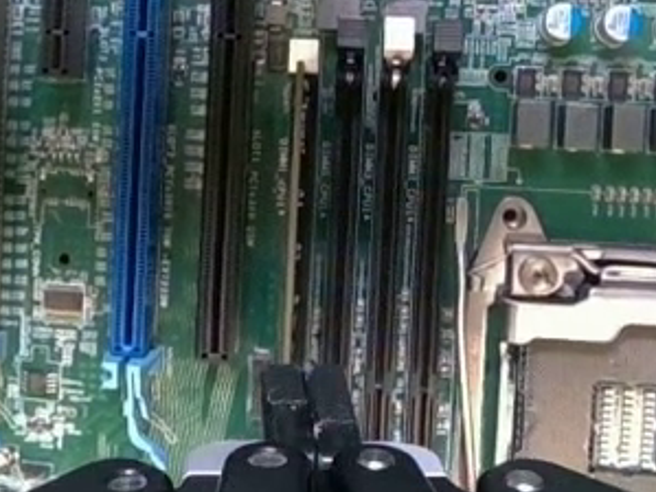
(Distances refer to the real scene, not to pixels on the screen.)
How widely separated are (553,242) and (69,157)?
0.116 meters

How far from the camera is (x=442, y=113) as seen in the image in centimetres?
19.8

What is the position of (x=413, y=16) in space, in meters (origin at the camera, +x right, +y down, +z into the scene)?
(0.019, -0.052, 0.193)

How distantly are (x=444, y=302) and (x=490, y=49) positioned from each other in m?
0.059

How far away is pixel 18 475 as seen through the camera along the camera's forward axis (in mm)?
215

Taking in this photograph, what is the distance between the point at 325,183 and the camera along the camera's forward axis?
20.2cm

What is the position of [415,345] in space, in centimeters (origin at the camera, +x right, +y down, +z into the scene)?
(2.0, 2.3, 20.6)

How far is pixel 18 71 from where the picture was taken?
7.99 inches

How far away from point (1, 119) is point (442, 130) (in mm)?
106

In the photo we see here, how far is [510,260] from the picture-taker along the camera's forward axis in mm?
201

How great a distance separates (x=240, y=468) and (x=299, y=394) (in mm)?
33

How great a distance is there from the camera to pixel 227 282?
199mm

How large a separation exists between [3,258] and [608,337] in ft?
0.468

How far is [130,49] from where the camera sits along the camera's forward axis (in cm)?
19.3

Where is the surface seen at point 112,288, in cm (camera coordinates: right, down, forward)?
(-5.0, 1.0, 19.8)

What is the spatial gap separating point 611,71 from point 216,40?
9.0 centimetres

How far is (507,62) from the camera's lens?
0.201 meters

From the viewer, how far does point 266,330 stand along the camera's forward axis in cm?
20.9
